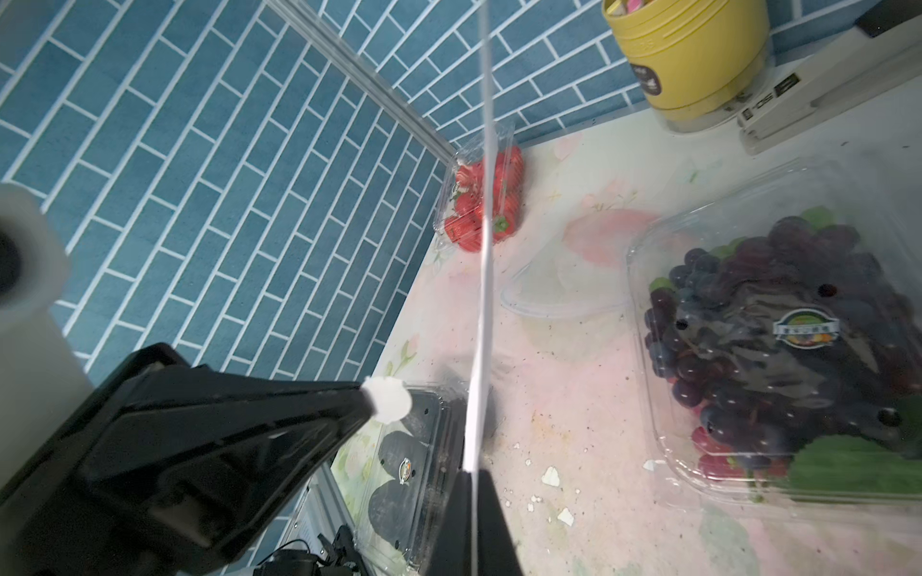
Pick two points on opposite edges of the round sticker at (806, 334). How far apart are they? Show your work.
Real span: about 2.3 cm
Edges: (803, 308), (809, 350)
Span in pixels = sqrt((809 - 803)^2 + (350 - 308)^2) = 42 px
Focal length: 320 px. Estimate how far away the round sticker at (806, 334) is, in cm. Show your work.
Distance from the camera = focal length * real span / span in pixels = 320 * 2.3 / 42 = 17.5 cm
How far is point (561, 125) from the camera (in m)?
0.584
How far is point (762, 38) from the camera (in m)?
0.304
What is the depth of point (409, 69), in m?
0.628
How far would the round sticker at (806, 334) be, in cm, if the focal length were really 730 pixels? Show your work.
Distance from the camera = focal length * real span / span in pixels = 730 * 2.3 / 42 = 40.0 cm
